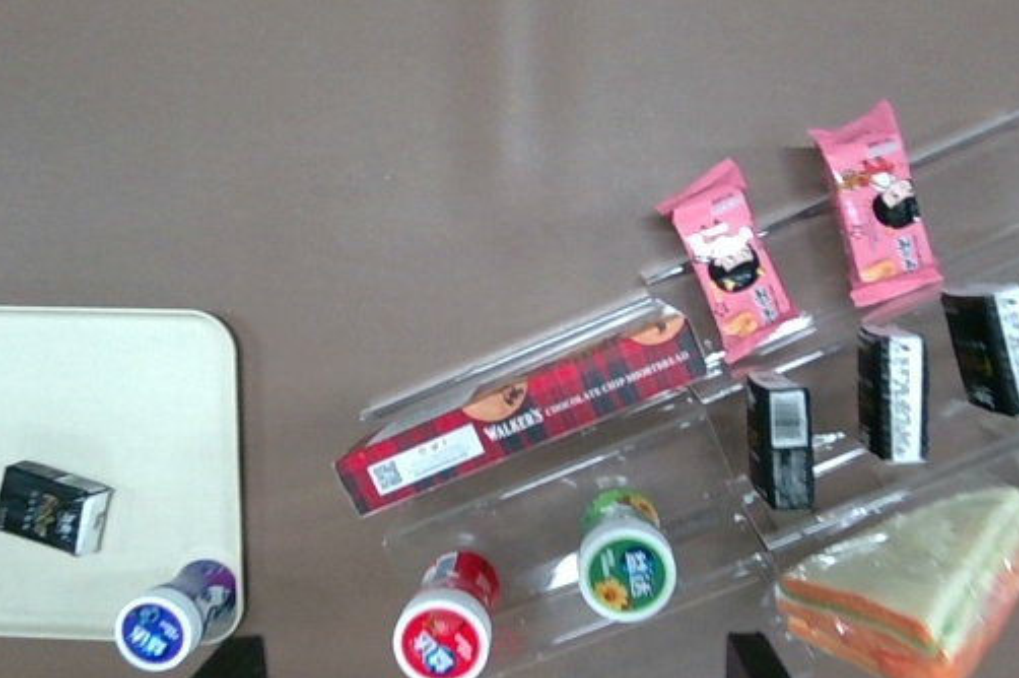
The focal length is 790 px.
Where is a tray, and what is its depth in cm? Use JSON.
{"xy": [112, 396], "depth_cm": 61.0}
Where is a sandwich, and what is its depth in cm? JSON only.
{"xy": [906, 599], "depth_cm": 36.0}
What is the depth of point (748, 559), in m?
0.585
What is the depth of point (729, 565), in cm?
58.8
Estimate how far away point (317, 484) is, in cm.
61.2
